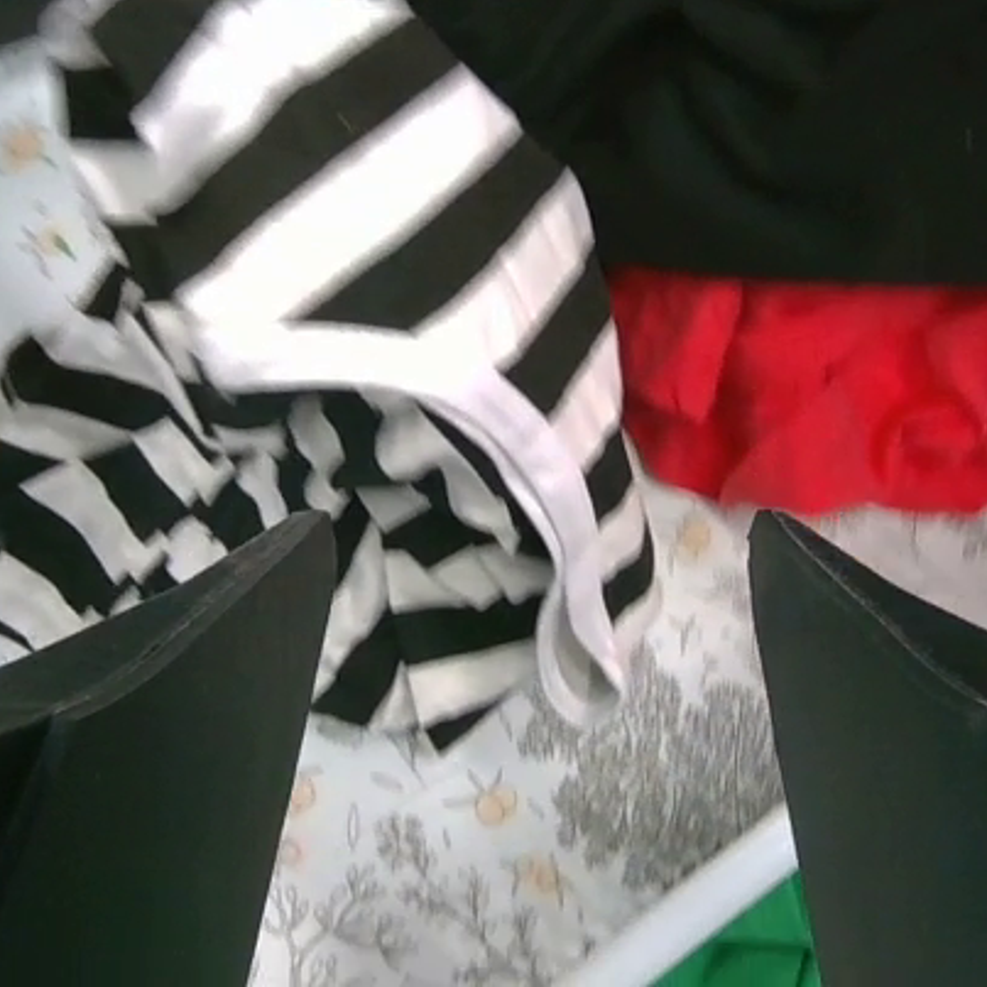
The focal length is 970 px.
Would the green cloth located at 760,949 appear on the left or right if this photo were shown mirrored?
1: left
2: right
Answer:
1
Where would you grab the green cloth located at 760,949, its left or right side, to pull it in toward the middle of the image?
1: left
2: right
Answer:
1
